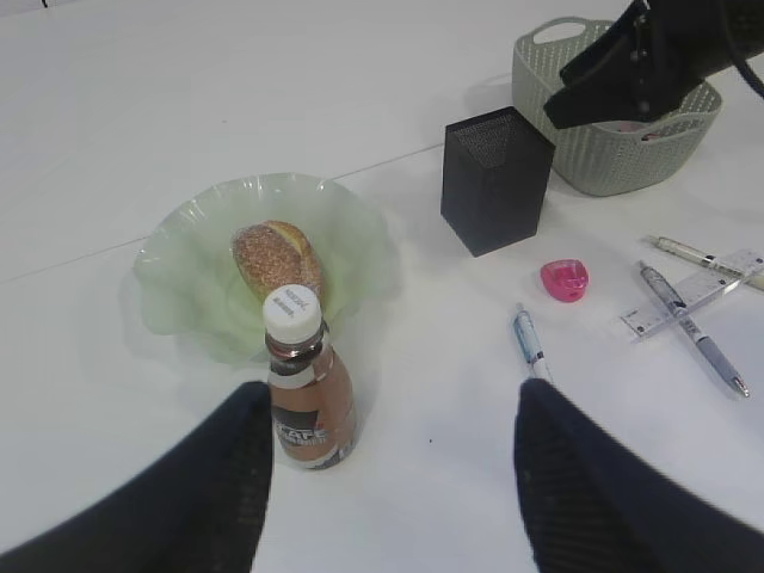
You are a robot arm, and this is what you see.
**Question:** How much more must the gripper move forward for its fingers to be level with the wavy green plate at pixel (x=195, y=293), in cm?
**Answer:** The wavy green plate at pixel (x=195, y=293): 38.6 cm.

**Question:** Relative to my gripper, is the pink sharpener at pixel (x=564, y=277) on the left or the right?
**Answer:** Right, I think.

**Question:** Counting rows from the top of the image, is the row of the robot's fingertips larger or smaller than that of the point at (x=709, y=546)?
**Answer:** The row number is smaller for the robot's fingertips.

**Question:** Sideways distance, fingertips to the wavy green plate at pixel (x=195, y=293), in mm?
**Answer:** 175 mm to the left, more or less.

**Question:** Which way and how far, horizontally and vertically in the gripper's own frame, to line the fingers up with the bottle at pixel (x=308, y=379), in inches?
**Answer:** The sideways and vertical offset from the gripper's axis to the bottle at pixel (x=308, y=379) is 1.9 in to the left and 4.7 in down.

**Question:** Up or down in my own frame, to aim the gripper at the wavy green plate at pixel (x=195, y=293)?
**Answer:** Move the gripper down.

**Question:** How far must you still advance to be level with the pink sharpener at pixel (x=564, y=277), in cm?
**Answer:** About 39.0 cm along the axis.

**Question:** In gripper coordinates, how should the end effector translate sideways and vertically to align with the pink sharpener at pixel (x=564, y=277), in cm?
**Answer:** Move 15.8 cm to the right and 12.6 cm down.

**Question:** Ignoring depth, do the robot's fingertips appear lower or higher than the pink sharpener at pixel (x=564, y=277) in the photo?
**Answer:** The robot's fingertips are lower in the photo.

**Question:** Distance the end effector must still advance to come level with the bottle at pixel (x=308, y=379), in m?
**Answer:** Approx. 0.206 m.

